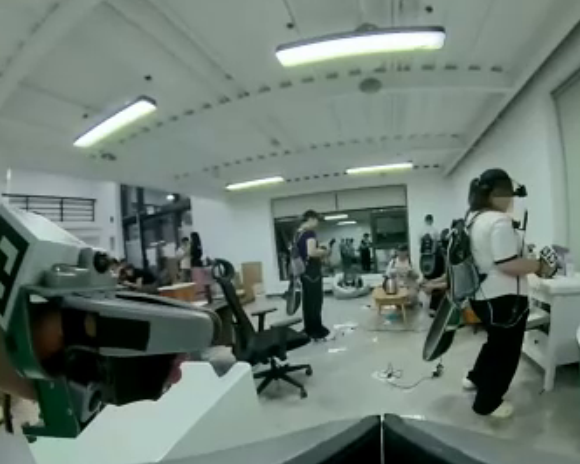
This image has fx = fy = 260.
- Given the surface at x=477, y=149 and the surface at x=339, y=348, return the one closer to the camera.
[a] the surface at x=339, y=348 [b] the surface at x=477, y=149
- a
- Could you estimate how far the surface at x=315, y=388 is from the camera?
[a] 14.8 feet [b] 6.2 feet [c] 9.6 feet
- b
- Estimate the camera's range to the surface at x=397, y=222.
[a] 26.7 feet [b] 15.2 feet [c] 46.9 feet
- b
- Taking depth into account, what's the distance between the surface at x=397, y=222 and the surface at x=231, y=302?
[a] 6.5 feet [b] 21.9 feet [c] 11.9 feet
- c
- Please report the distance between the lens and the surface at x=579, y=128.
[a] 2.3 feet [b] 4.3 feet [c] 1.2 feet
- b
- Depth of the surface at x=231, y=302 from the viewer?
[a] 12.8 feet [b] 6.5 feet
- b
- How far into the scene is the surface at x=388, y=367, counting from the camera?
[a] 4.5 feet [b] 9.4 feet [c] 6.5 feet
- c
